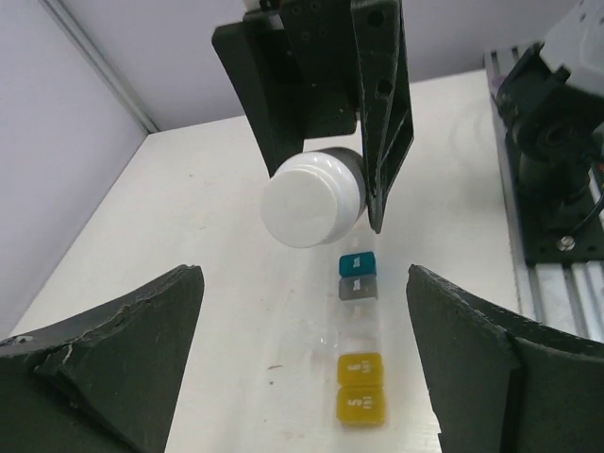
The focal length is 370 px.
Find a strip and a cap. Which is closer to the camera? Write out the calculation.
Strip: pixel (359, 345), depth ≈ 36.9 cm
Cap: pixel (313, 200), depth ≈ 17.1 cm
Comparison: 17.1 < 36.9
Closer to the camera: cap
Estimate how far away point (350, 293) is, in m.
0.385
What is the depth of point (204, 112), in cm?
80.9
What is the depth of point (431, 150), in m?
0.503
